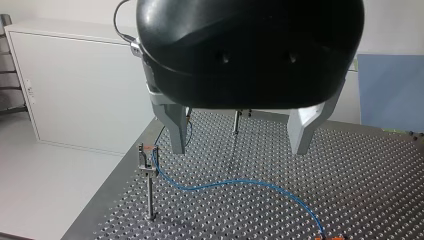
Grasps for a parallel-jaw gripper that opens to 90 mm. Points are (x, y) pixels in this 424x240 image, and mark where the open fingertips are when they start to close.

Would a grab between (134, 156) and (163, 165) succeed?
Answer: Yes

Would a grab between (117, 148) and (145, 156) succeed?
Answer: No

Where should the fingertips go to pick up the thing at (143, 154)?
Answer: [[137, 168], [159, 152]]

